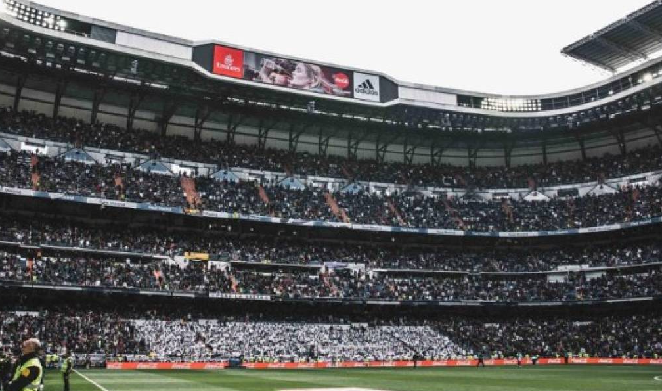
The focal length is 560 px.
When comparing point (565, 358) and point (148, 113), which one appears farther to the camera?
point (148, 113)

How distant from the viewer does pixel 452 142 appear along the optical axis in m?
76.9

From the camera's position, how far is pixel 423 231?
6618 cm

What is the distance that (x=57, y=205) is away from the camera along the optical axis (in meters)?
53.7

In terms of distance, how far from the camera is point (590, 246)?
6741cm

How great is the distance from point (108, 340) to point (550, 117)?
56448 millimetres

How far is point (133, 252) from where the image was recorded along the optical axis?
53.2m

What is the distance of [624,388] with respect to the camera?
2478 centimetres

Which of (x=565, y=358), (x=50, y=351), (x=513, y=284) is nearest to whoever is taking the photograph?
(x=50, y=351)

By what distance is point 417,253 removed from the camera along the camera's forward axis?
6734 cm

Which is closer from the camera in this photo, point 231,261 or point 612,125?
point 231,261

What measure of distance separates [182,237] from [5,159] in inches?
723

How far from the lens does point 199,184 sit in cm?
6209

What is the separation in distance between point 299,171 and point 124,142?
2108cm

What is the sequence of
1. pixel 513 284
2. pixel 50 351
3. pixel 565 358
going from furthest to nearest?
pixel 513 284
pixel 565 358
pixel 50 351

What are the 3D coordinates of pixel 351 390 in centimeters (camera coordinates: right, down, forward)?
(84, 829, 2381)

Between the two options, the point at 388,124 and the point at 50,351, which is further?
the point at 388,124

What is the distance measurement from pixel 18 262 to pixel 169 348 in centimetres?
1503

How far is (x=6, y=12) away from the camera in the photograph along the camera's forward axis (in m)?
49.3

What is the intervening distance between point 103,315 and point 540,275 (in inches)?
1906

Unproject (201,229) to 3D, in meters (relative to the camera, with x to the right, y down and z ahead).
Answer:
(-14.16, 3.65, 60.26)

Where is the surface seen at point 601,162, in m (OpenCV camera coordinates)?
(34.74, -4.25, 72.40)

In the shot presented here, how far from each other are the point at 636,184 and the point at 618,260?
10.5 metres
